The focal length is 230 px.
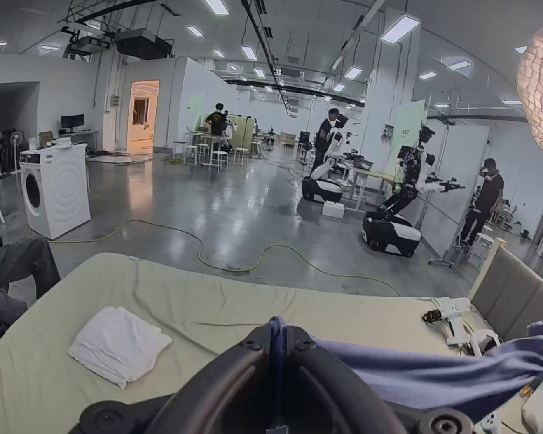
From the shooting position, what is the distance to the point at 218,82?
619.3cm

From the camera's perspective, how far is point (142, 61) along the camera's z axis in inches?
208.01

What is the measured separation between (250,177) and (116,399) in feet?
15.296

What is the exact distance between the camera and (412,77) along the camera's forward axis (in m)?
4.492

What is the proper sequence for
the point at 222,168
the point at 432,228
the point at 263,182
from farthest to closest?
the point at 222,168 → the point at 263,182 → the point at 432,228

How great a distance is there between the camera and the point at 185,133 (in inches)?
246.37

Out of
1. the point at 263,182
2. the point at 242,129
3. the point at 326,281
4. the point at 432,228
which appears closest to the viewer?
the point at 326,281

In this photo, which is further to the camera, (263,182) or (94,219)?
(263,182)

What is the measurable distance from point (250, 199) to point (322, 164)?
1368 mm

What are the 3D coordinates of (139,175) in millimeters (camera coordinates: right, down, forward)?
(-2566, -835, 4059)

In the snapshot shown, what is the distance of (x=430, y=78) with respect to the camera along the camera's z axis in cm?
495.5

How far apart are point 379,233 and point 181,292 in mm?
2246

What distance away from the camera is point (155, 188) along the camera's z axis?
3.462 metres

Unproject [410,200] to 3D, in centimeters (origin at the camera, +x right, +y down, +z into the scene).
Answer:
(160.5, -20.6, 239.2)

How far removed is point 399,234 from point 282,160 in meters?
4.378

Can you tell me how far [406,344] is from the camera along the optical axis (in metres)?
0.669

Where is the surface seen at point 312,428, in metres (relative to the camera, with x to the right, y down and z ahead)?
(0.014, 0.076, 0.060)

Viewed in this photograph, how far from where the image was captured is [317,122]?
20.353 ft

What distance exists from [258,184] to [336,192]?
1.528 metres

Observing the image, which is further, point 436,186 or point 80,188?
point 436,186

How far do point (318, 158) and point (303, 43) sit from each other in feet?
14.236

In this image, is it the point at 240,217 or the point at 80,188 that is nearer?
the point at 80,188

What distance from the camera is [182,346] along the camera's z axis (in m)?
0.578
